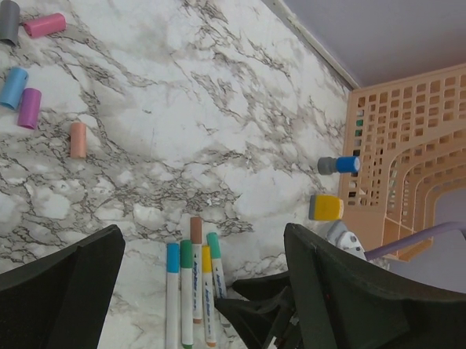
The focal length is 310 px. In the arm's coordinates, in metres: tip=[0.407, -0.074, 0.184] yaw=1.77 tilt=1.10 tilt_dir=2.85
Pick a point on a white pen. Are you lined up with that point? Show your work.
White pen: at (172, 249)
Going straight down, the gripper lands at: (81, 218)
Error right in the picture ≈ 0.094 m
Error up in the picture ≈ -0.036 m
Picture right, in the arm's axes = (cos(yaw), sin(yaw)) = (cos(1.77), sin(1.77)) = (-0.198, 0.980)
Picture up, in the arm's axes = (-sin(yaw), cos(yaw)) = (-0.980, -0.198)
Move = error right × picture right + error up × picture up = 0.094 × (-0.198, 0.980) + (-0.036) × (-0.980, -0.198) = (0.017, 0.099) m
Goal = tip + move = (0.407, -0.074) + (0.017, 0.099) = (0.424, 0.025) m
Length of the move = √(0.017² + 0.099²) = 0.100 m
Lined up (within 0.02 m)? 0.100 ≥ 0.02, so no
